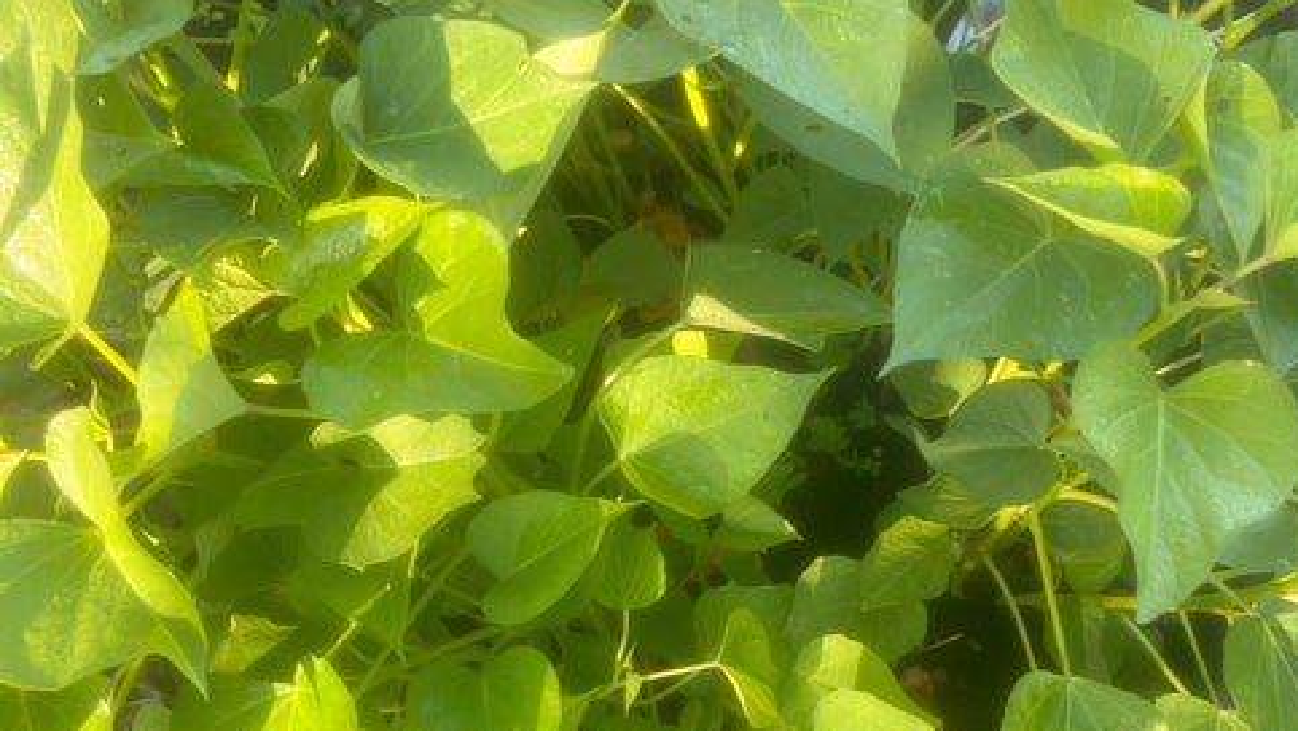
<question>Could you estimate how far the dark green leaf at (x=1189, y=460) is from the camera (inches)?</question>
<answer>21.4</answer>
